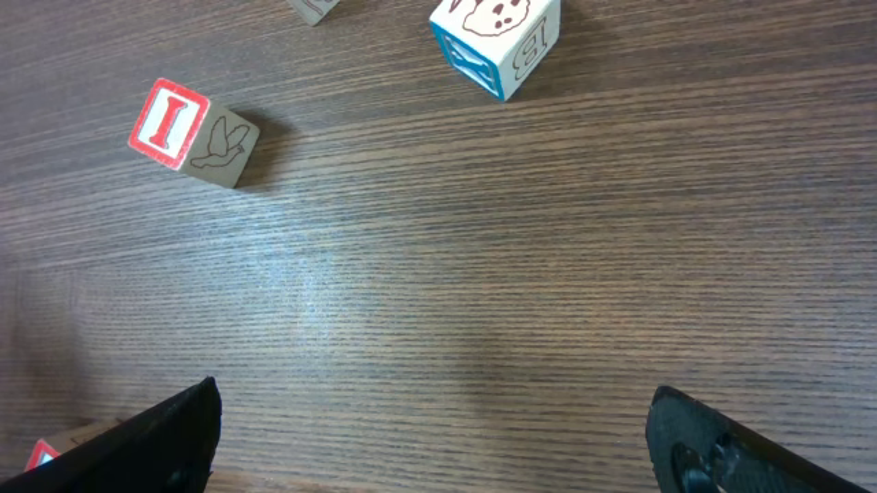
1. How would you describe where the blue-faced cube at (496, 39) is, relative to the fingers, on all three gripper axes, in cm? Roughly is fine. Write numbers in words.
two centimetres right, seven centimetres up and eight centimetres forward
